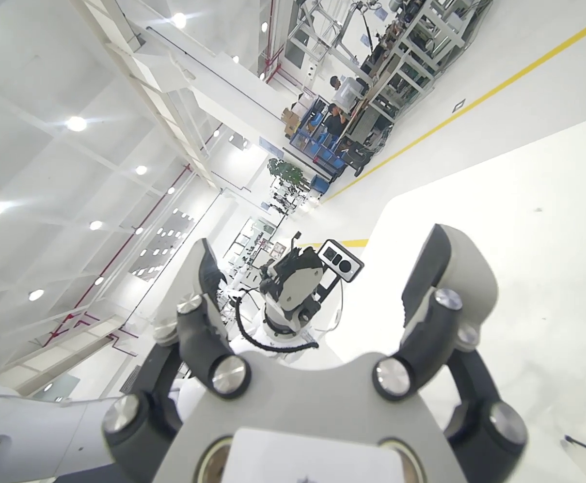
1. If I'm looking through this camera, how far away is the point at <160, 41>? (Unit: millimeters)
3772 millimeters
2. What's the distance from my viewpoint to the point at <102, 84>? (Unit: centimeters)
423.1 centimeters
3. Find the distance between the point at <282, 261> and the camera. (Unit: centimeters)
20.9 centimeters
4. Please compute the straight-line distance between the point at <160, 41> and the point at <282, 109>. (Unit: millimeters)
2309 millimeters
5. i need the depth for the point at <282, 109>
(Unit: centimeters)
444.0 centimeters
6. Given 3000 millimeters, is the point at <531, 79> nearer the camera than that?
yes
